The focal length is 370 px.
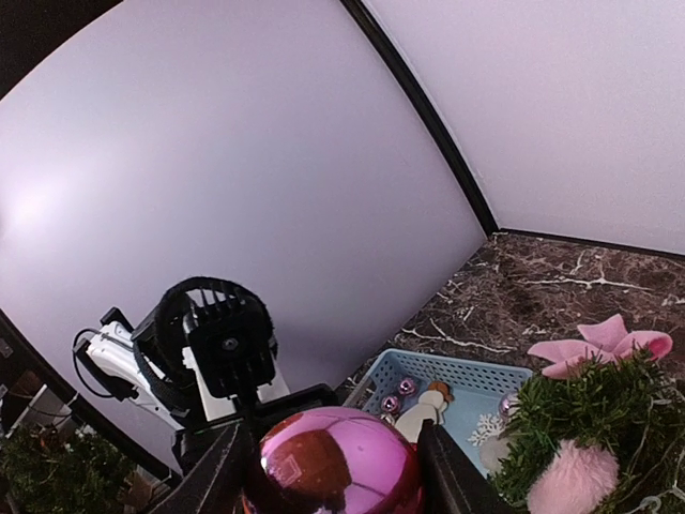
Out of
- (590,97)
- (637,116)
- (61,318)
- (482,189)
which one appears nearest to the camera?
(637,116)

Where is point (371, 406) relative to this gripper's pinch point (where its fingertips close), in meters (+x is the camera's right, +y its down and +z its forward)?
(0.068, 0.207, 0.510)

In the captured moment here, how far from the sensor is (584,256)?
1.965ft

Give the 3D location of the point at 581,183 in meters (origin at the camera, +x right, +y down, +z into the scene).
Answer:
(0.474, -0.142, 0.578)

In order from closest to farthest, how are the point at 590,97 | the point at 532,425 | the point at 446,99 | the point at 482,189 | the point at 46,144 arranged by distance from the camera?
the point at 532,425, the point at 590,97, the point at 46,144, the point at 446,99, the point at 482,189

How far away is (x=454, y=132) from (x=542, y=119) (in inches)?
10.10

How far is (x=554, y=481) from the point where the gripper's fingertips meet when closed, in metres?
0.15

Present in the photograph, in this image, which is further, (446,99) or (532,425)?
(446,99)

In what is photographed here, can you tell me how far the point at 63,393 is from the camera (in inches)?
22.86

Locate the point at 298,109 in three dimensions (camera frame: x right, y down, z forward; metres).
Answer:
(-0.070, -0.302, 0.703)

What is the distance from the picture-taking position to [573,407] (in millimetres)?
165

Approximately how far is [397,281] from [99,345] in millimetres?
639

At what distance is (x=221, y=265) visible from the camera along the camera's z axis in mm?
689

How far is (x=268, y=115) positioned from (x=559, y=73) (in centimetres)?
54.2

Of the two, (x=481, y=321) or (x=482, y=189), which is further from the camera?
(x=482, y=189)

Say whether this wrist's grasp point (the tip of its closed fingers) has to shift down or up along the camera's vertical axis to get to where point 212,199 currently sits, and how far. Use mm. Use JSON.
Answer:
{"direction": "up", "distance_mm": 163}

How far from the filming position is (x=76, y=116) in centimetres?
53.9

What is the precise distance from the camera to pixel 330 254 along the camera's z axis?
0.77 m

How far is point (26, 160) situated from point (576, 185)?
105.9 centimetres

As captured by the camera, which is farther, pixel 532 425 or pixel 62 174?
pixel 62 174

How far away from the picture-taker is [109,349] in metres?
0.39

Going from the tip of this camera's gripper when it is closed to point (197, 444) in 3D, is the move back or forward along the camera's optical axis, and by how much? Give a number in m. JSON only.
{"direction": "forward", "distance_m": 0.074}

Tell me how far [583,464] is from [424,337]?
23.25 inches

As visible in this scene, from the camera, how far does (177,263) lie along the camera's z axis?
0.66m

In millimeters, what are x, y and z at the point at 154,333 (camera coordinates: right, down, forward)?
(-121, 51, 227)

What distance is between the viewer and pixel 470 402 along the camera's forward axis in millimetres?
526

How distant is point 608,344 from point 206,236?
64.8cm
